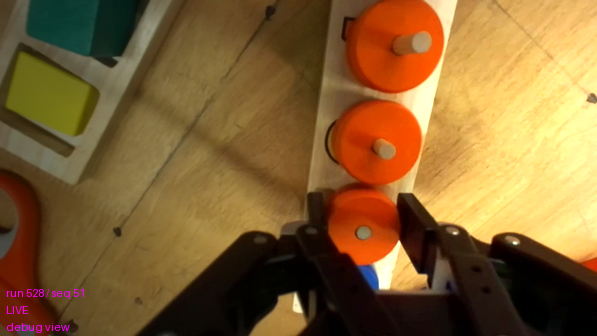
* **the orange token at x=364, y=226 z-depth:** 15.5 centimetres
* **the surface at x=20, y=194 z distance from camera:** 17.7 centimetres
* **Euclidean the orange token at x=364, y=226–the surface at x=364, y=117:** 4.9 centimetres
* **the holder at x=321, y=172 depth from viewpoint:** 16.9 centimetres
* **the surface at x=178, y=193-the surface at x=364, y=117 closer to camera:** the surface at x=364, y=117
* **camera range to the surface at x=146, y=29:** 14.9 centimetres
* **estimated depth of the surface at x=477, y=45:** 16.5 centimetres
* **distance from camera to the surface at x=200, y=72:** 16.7 centimetres
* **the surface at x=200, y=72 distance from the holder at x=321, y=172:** 7.7 centimetres
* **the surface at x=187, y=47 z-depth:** 16.3 centimetres
